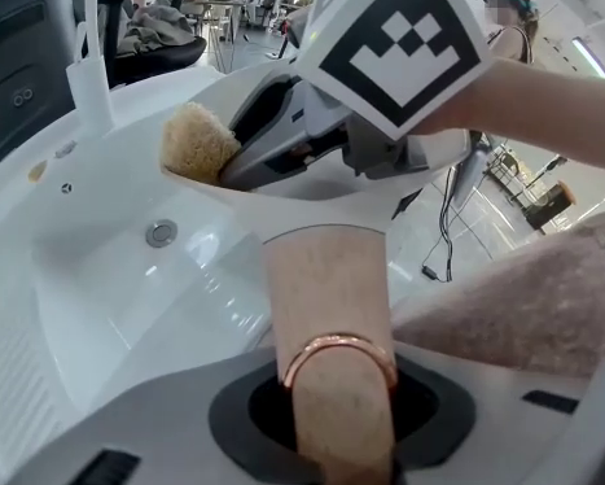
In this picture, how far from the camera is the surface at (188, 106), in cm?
12.4 cm

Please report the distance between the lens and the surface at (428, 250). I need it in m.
1.337 m

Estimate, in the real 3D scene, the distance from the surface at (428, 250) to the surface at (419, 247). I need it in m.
0.099 m

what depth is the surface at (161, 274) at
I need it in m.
0.302 m

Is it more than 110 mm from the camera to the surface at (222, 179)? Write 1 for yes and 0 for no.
1

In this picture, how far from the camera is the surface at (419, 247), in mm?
1330 mm

